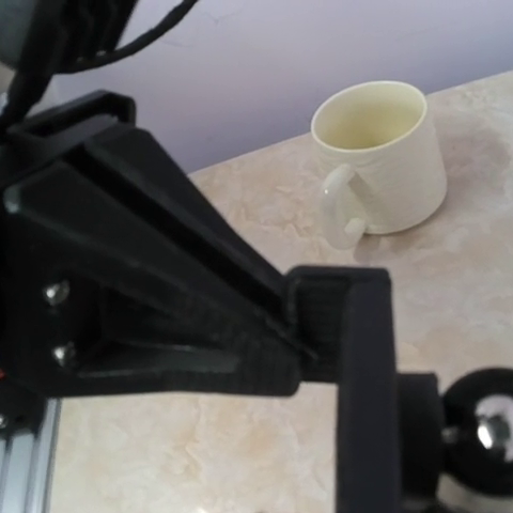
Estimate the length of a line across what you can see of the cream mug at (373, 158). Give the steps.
Physical size ≈ 12.3 cm
Opposite edges: (355, 85), (391, 231)
Size in the image = √((391 - 355)² + (231 - 85)²) = 150 px
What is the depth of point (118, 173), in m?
0.140
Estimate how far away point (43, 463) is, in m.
0.388
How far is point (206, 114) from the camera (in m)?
0.581
